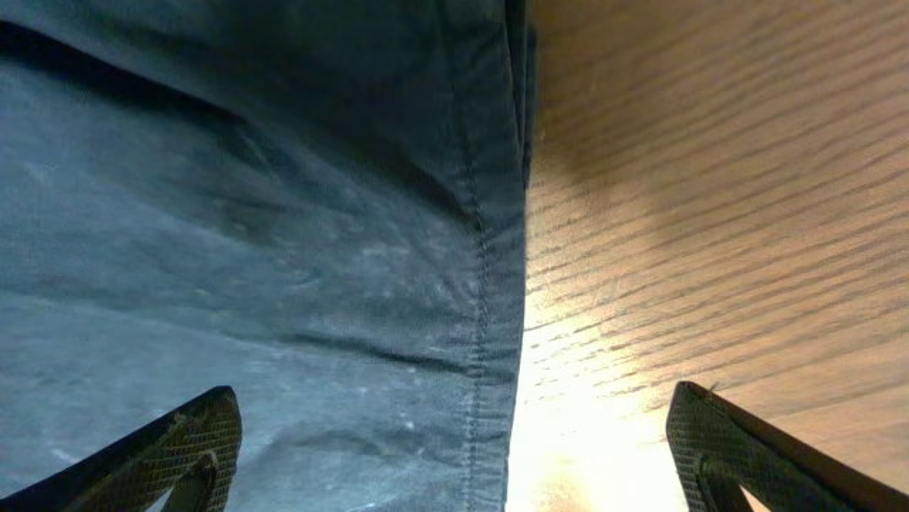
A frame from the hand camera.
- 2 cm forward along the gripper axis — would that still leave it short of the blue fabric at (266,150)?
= Yes.
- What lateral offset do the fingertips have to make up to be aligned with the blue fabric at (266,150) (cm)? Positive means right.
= -4.7
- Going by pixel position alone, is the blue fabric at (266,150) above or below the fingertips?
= Above.
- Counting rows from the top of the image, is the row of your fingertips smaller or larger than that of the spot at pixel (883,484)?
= Smaller.
